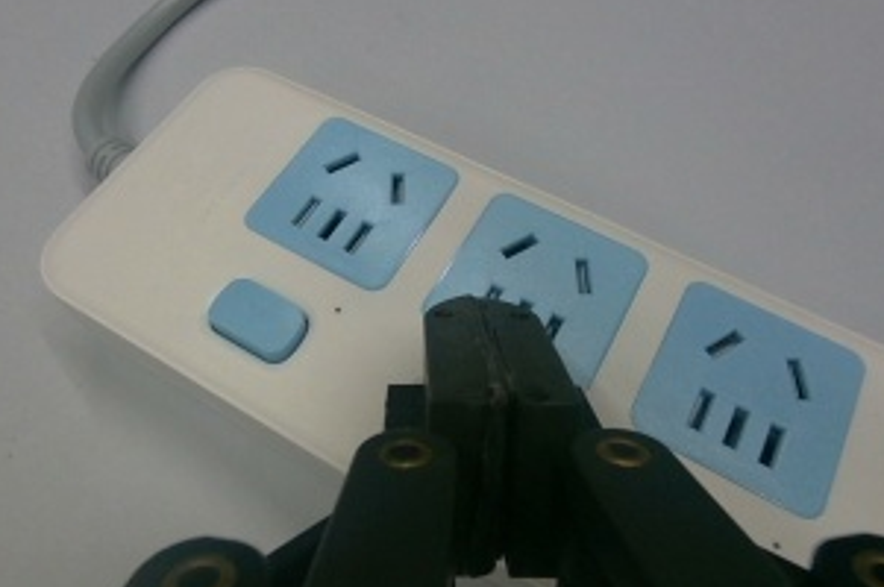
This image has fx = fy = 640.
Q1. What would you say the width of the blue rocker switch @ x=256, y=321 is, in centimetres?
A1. Edge to edge, the blue rocker switch @ x=256, y=321 spans 1.2 cm.

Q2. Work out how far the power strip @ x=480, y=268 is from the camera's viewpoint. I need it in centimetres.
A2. Measured from the camera, the power strip @ x=480, y=268 is 12.5 cm away.

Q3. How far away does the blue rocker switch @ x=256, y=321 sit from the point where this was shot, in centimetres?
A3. The picture puts the blue rocker switch @ x=256, y=321 at a depth of 11.8 cm.

